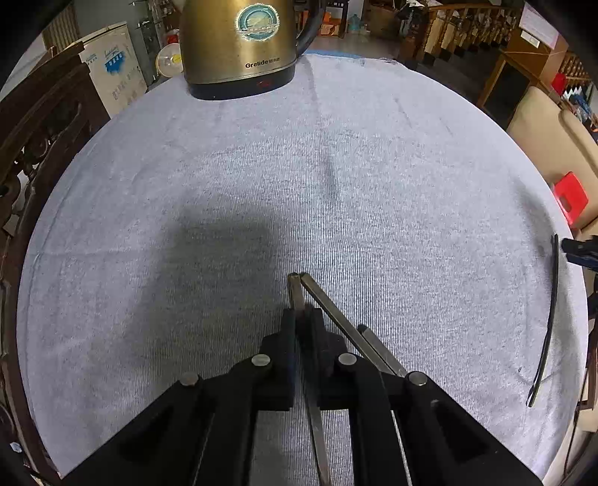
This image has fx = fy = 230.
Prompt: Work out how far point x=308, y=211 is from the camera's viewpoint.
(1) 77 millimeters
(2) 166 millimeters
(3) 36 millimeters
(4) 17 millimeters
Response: 2

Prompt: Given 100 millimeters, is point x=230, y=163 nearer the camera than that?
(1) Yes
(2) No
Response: 2

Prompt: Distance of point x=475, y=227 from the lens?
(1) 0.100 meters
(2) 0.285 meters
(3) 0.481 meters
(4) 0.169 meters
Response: 4

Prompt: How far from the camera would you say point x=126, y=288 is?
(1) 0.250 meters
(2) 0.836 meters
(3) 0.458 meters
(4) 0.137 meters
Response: 4

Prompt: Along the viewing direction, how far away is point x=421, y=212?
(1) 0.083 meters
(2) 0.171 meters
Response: 2

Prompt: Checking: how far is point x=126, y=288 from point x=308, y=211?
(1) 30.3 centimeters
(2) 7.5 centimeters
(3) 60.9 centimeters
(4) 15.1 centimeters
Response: 4

